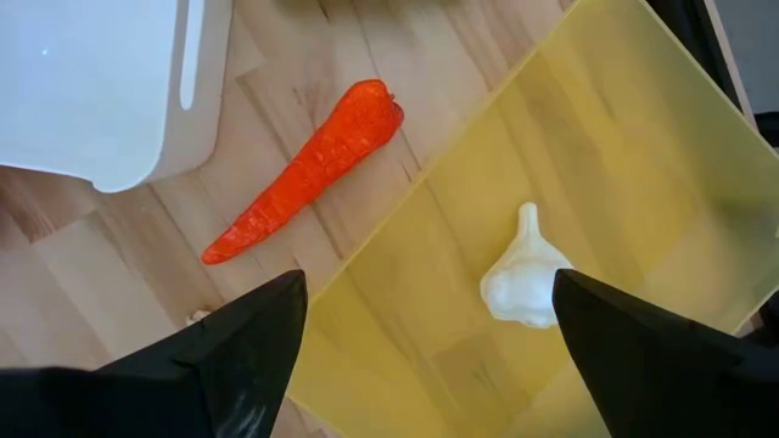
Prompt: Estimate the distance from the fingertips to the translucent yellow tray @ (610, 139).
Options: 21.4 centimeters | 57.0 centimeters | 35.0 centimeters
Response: 21.4 centimeters

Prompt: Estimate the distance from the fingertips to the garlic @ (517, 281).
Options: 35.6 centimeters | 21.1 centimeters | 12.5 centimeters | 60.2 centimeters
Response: 12.5 centimeters

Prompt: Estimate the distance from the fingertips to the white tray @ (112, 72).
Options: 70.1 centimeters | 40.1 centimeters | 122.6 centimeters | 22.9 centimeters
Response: 22.9 centimeters

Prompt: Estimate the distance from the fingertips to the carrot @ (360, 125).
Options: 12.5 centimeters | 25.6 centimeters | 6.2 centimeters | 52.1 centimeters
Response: 12.5 centimeters

